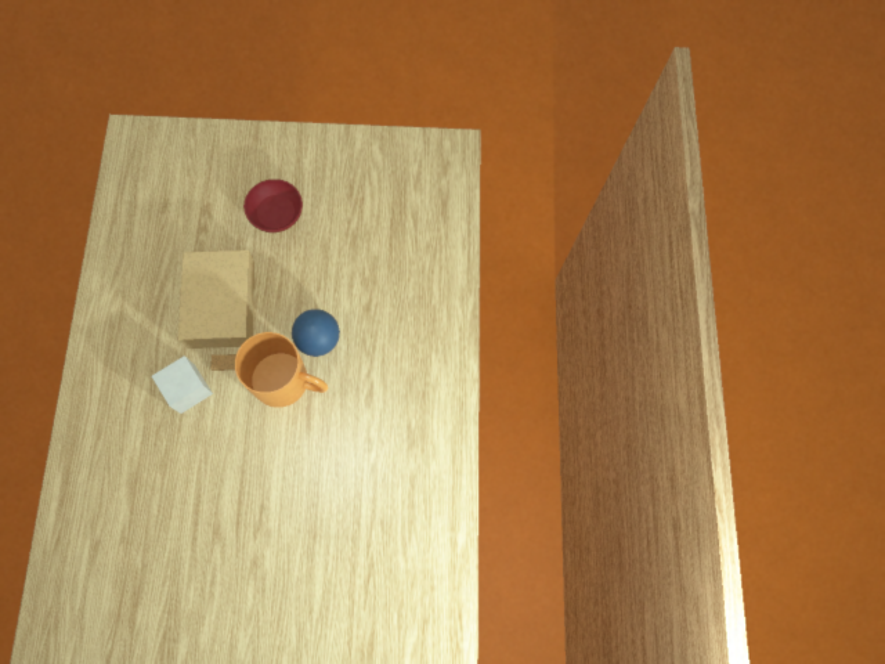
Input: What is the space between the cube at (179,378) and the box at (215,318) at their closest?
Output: 2.4 cm
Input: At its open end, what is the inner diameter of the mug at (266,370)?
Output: 7.8 cm
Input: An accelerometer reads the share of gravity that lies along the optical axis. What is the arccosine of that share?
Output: 18°
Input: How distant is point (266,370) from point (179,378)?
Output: 11.7 cm
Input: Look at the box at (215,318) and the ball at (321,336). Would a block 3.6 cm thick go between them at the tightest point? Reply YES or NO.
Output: YES
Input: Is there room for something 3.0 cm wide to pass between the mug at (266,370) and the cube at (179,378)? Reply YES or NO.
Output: YES
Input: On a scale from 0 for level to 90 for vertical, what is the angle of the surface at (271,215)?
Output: 0°
